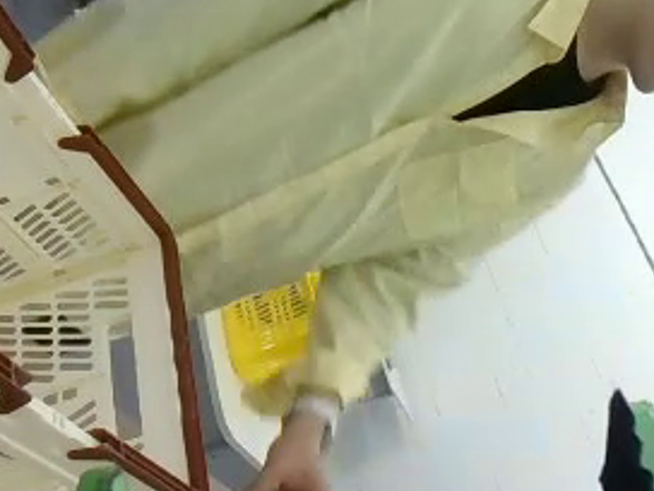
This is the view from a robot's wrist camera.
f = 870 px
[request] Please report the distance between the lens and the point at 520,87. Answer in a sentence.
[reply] The point at 520,87 sits about 94 centimetres away.
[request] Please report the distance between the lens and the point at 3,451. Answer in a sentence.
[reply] The point at 3,451 sits about 44 centimetres away.
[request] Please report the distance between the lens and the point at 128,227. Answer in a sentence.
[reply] The point at 128,227 sits about 70 centimetres away.
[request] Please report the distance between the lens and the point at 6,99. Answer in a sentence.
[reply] The point at 6,99 sits about 56 centimetres away.
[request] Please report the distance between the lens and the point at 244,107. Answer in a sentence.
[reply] The point at 244,107 sits about 87 centimetres away.
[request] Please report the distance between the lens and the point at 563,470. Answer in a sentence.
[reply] The point at 563,470 sits about 440 centimetres away.
